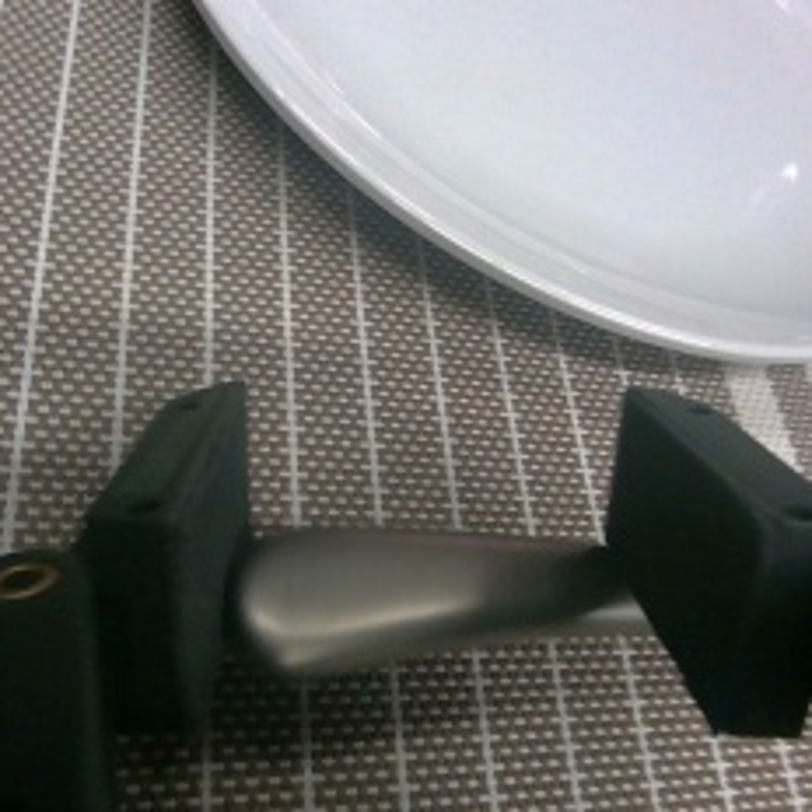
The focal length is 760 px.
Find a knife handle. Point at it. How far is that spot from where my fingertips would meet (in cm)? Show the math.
Where the fingertips would meet: at (428, 471), depth ≈ 11.4 cm
Knife handle: at (411, 600), depth ≈ 8.5 cm
Ahead = object depth - fingertip depth = 8.5 - 11.4 = -2.9 cm
Right of the fingertips ≈ -0.4 cm
Down from the fingertips ≈ 1.3 cm
Straight-line distance = √(ahead² + right² + down²) = √((-2.9)² + (-0.4)² + 1.3²) = 3.2 cm
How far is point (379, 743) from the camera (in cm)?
10.0
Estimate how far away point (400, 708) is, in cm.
10.3
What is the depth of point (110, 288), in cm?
11.8
